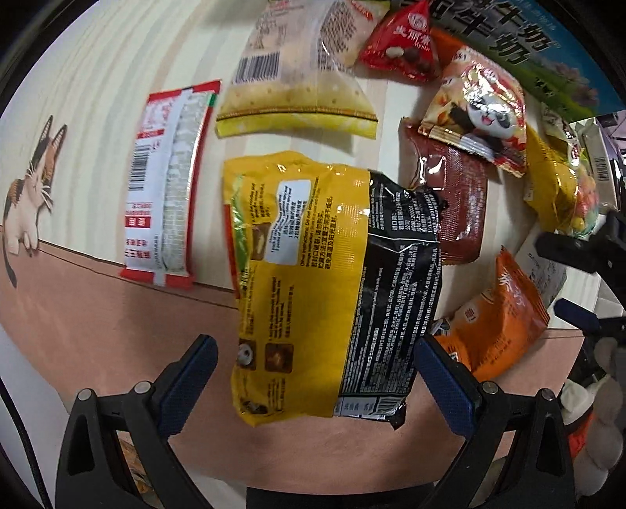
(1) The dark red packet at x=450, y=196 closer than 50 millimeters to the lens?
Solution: No.
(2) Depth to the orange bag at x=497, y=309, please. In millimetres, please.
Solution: Approximately 106 millimeters.
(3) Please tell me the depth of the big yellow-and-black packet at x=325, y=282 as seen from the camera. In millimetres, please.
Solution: 104 millimeters or so.
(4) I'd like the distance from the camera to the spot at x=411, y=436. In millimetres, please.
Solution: Somewhere near 173 millimeters.
